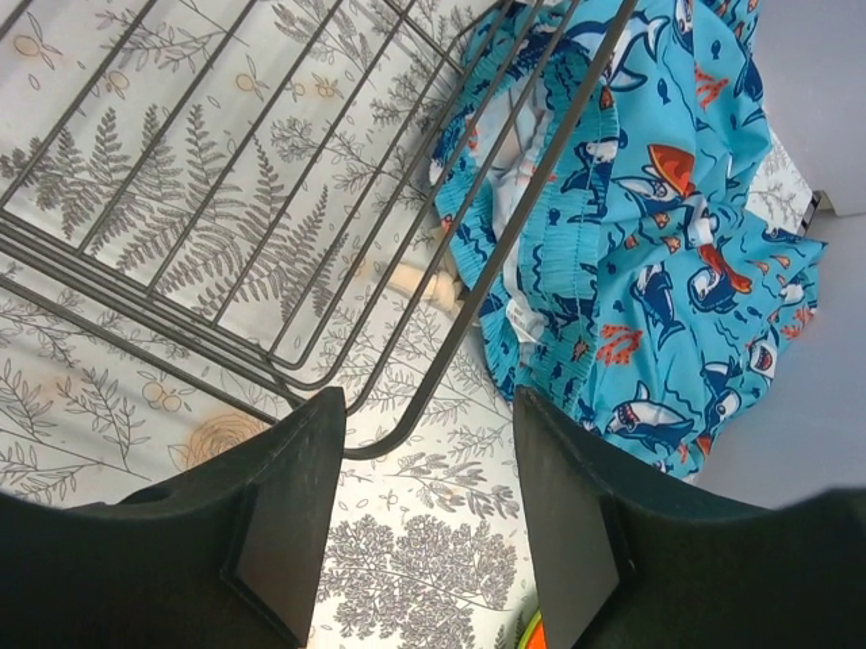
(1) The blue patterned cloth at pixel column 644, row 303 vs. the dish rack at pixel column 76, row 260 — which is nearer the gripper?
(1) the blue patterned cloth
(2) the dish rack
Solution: (2)
